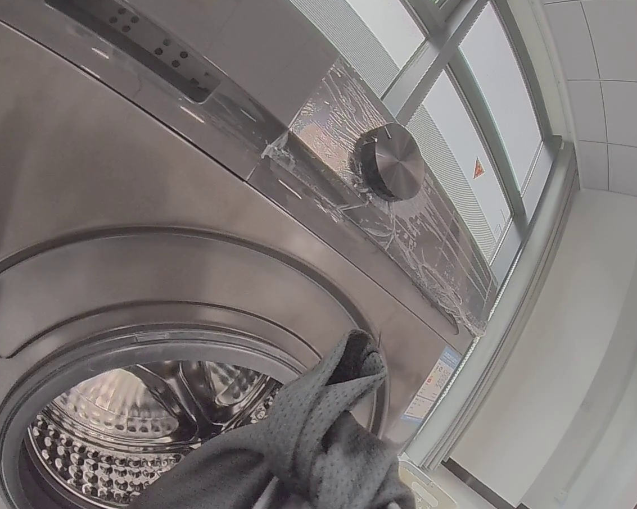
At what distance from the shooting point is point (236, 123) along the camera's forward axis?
6.26 inches

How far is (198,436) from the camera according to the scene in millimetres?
501

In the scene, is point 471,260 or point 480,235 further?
point 480,235

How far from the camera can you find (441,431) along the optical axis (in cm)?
169.9

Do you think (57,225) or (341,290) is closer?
(57,225)

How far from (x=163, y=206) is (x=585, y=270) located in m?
2.91

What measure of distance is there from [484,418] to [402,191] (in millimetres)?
2473

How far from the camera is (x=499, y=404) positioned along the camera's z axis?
1.87 metres

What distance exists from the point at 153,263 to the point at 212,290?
4.3cm

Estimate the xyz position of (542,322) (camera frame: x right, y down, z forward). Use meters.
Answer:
(1.826, 0.502, 1.969)

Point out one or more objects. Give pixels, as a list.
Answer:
- cloth [320,448]

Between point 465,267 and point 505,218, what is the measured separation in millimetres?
2083

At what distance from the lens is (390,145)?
8.10 inches

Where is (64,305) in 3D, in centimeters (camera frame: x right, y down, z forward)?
(-15.1, 2.6, 13.8)

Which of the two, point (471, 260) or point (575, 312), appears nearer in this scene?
point (471, 260)

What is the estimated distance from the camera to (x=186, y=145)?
5.92 inches

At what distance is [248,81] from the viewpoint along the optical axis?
15.2 cm

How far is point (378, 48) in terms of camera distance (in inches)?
43.36
